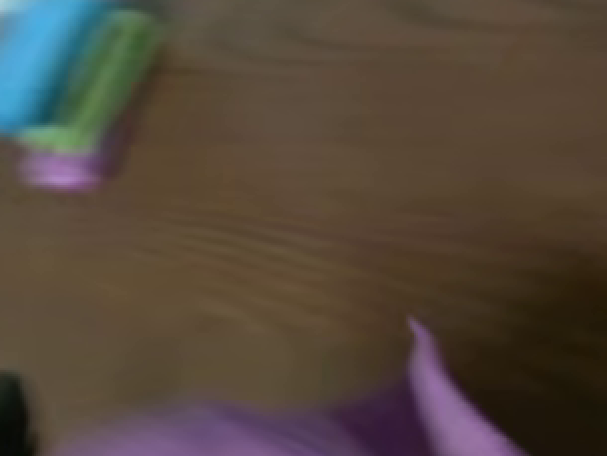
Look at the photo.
Query: What's the depth of the surface at <410, 140> in this frame?
Result: 41.7 centimetres
Query: Which is farther away in this picture, the surface at <430, 212> or the surface at <198, 160>?
Result: the surface at <198, 160>
Query: How far is the surface at <118, 289> from where the picture was taken?
Result: 55.2 centimetres
